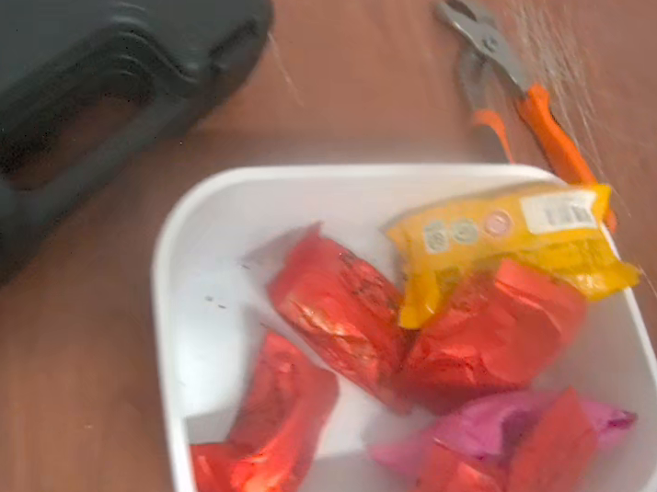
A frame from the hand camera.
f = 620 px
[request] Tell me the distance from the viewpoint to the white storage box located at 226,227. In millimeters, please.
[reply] The depth is 294 mm.
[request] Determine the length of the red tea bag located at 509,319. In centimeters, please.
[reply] It's about 8.7 cm long.
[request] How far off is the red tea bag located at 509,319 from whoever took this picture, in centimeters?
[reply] I'd estimate 29.4 cm.
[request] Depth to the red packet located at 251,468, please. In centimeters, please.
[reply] It's 25.6 cm away.
